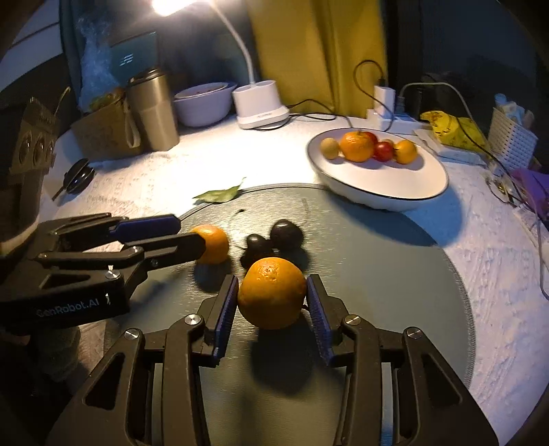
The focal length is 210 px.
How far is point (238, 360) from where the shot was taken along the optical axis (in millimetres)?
117

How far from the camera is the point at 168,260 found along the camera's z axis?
4.43 inches

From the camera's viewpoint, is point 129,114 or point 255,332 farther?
point 129,114

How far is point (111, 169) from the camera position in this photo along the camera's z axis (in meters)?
0.345

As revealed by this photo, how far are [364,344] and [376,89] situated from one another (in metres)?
0.434

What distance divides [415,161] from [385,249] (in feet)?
0.536

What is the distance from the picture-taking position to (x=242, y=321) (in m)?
0.137

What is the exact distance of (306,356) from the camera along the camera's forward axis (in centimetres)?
11.5

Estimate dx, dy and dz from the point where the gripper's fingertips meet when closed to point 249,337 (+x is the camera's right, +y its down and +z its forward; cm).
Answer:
(-1.6, 4.0, -0.1)

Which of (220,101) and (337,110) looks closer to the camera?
(220,101)

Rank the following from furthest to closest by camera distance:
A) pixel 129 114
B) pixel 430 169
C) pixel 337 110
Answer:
pixel 337 110
pixel 129 114
pixel 430 169

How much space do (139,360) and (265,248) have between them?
114mm

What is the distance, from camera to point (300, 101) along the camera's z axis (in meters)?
0.411

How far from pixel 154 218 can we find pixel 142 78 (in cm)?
28.8

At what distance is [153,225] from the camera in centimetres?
14.8

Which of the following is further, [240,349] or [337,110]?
[337,110]

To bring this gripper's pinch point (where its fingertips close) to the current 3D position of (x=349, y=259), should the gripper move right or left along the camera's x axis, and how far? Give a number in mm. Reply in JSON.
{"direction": "right", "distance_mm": 61}

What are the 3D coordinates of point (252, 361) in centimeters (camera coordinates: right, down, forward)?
(-1.3, 8.9, 11.6)

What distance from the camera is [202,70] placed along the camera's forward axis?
413 mm

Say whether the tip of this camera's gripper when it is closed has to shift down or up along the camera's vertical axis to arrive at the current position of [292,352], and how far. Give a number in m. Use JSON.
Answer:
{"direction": "down", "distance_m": 0.046}

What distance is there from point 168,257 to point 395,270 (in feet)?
0.542

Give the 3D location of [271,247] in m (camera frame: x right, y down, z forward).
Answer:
(-0.001, 0.017, 0.157)

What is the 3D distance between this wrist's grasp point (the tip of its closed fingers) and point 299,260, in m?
0.044

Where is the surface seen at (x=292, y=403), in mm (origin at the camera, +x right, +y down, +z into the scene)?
(12, 109, 94)

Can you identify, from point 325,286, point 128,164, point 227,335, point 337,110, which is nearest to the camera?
point 227,335

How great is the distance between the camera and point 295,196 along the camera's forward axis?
222mm

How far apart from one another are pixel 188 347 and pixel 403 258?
0.552ft
